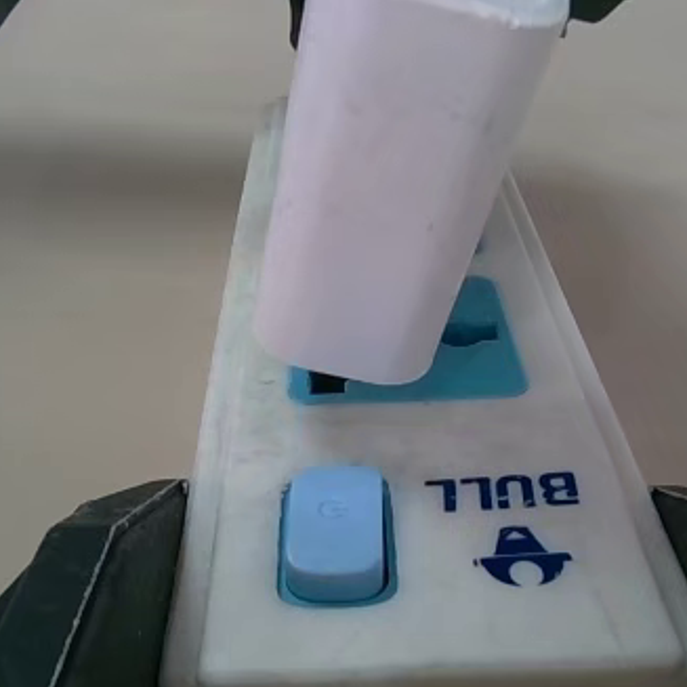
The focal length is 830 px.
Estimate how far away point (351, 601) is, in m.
0.083
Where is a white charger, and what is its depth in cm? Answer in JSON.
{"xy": [408, 150], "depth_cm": 8.1}
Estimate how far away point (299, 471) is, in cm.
9.7
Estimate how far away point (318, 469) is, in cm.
9.2
